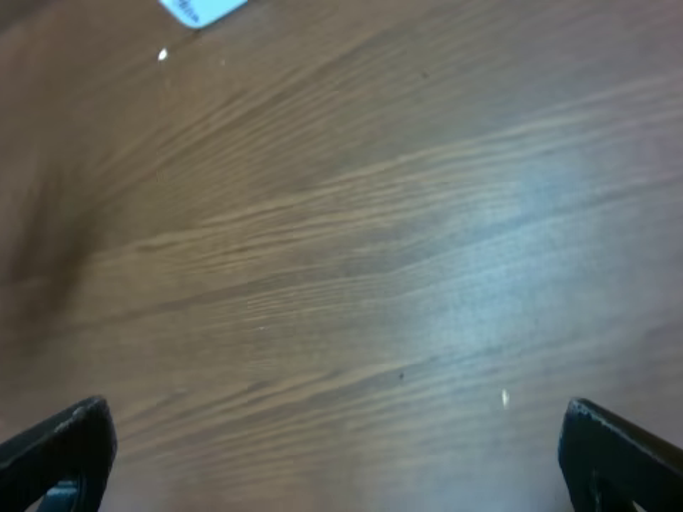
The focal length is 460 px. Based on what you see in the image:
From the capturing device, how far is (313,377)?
39.4 cm

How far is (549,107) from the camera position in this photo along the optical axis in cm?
34.1

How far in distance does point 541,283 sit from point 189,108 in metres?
0.385

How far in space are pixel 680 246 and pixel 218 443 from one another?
39.9 centimetres

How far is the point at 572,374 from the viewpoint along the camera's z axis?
1.035 feet

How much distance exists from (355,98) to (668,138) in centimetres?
23.7

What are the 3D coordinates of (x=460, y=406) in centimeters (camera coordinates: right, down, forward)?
(8.8, 11.1, 34.3)

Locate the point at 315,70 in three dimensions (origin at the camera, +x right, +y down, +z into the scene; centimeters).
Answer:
(-2.5, -17.3, 42.9)

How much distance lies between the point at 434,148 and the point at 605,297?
0.166 metres

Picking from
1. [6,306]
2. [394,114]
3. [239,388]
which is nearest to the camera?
[394,114]

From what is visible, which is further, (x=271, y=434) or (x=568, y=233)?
(x=271, y=434)

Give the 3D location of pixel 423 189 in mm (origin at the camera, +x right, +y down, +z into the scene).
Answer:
(66, -53, 374)

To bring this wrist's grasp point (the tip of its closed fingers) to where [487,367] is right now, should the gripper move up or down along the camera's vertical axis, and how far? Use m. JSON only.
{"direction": "down", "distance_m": 0.047}

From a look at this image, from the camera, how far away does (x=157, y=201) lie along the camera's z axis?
0.491 metres

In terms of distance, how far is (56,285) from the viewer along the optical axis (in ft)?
1.779

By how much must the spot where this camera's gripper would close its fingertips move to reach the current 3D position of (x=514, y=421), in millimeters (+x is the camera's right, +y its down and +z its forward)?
(124, 83, 232)

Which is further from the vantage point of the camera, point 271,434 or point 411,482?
point 271,434

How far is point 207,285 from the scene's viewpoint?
451 millimetres

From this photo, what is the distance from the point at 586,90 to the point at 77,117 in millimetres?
557

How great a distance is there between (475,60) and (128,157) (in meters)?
0.382

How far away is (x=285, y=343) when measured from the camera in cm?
40.8

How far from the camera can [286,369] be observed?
0.405m

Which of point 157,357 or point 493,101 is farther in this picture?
point 157,357

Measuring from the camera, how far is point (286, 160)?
431mm

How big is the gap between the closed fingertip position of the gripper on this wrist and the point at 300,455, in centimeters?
32.6

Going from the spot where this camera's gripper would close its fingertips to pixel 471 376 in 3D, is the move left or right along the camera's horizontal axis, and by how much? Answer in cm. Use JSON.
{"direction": "right", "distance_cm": 9.8}

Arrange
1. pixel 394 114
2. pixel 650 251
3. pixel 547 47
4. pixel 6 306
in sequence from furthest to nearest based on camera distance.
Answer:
1. pixel 6 306
2. pixel 394 114
3. pixel 547 47
4. pixel 650 251
